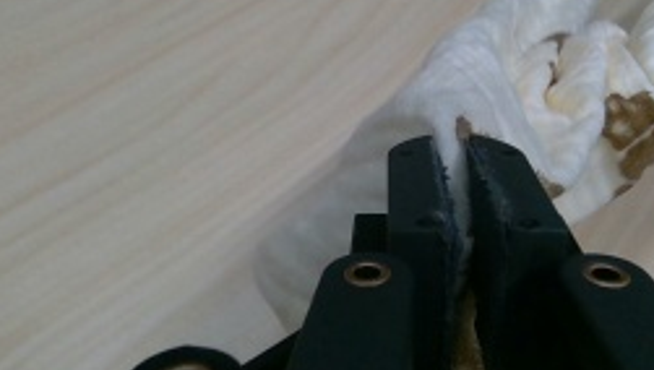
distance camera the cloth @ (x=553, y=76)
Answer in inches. 7.4 inches.
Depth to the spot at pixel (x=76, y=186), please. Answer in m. 0.243 metres.
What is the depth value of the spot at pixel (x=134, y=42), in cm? 28.8 centimetres.
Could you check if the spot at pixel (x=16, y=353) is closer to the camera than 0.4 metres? Yes.
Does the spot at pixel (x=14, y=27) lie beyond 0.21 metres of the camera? Yes.
